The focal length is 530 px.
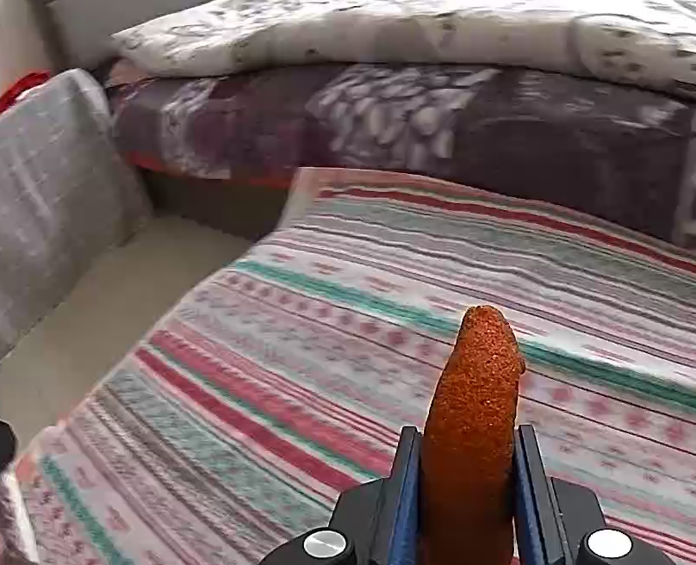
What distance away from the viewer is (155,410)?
481mm

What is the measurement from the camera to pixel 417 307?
45.5cm

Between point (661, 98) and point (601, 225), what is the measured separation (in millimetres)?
152

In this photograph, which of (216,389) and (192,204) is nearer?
(216,389)

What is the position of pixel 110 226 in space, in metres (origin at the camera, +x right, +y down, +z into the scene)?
(-0.705, -0.168, 1.449)

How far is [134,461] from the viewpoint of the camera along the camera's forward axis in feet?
1.45

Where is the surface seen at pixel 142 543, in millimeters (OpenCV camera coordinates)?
(-178, 202, 373)

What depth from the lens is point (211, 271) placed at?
1.22m

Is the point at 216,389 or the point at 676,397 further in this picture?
the point at 216,389

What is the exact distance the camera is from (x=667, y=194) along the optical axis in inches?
16.79

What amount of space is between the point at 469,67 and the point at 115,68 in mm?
1358

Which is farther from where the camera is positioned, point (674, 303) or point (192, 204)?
point (192, 204)

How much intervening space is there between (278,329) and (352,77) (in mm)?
446

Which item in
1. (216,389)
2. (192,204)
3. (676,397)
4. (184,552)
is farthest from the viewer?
(192,204)

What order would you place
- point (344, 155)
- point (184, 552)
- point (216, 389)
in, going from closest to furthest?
point (184, 552) < point (216, 389) < point (344, 155)

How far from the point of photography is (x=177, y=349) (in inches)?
21.27

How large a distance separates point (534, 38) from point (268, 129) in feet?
1.48

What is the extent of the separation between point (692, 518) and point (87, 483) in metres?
0.50

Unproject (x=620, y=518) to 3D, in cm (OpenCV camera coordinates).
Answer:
(15.8, 14.3, 26.6)

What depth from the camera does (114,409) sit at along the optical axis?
504 mm

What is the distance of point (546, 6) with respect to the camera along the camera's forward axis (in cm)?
57.6

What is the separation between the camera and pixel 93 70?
1.54 metres

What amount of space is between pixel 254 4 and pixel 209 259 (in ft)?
3.05
